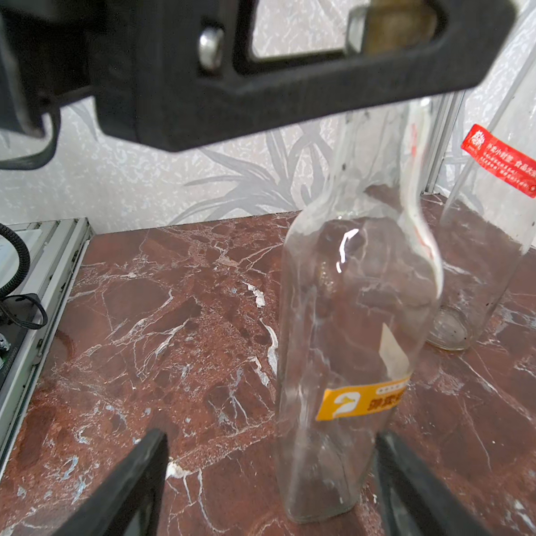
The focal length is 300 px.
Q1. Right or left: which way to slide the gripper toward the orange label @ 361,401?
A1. right

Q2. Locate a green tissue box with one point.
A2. No green tissue box visible.

